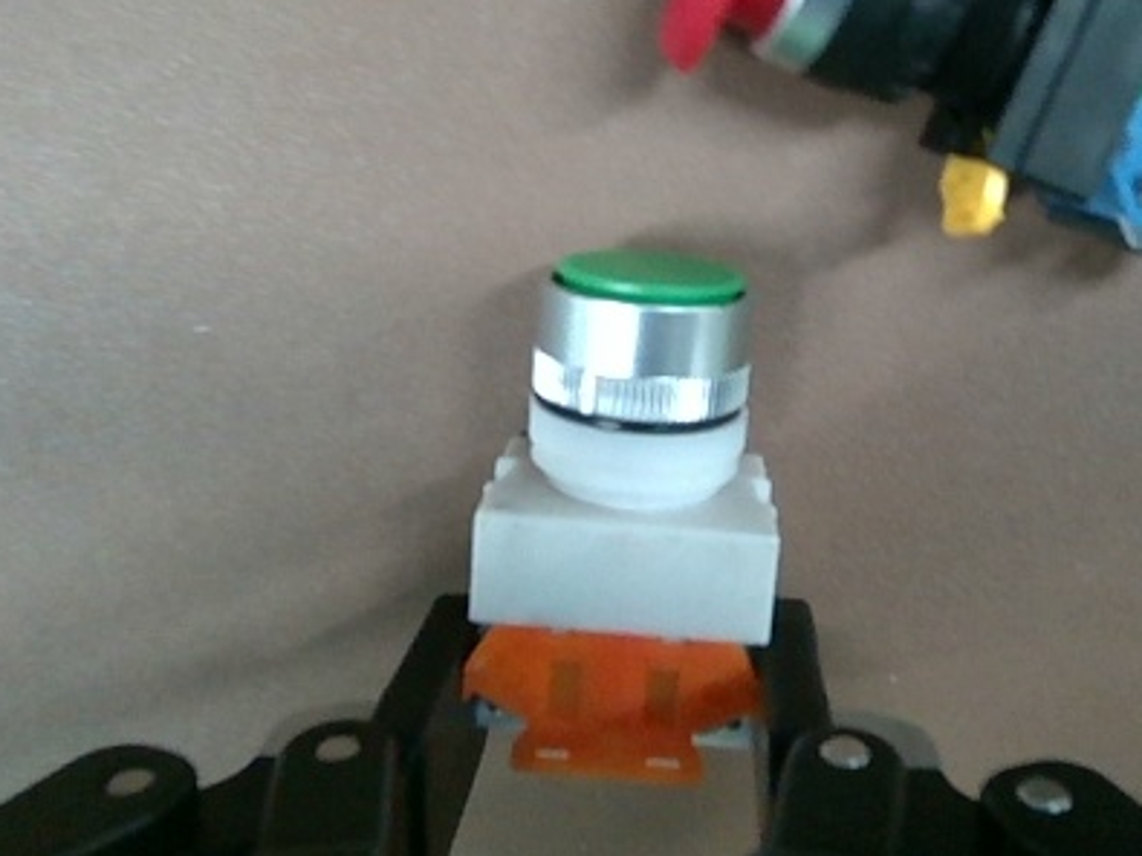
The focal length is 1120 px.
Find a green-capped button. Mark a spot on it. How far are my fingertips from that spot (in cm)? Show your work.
Where the fingertips would meet: at (618, 708), depth ≈ 16.4 cm
Green-capped button: at (617, 273), depth ≈ 13.7 cm
Forward = object depth - fingertip depth = 13.7 - 16.4 = -2.7 cm
Right of the fingertips ≈ 0.2 cm
Down from the fingertips ≈ -6.4 cm
Straight-line distance = √(forward² + right² + down²) = √((-2.7)² + 0.2² + (-6.4)²) = 6.9 cm
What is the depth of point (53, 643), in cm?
16.4
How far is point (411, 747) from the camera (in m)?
0.123
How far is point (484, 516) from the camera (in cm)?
13.0
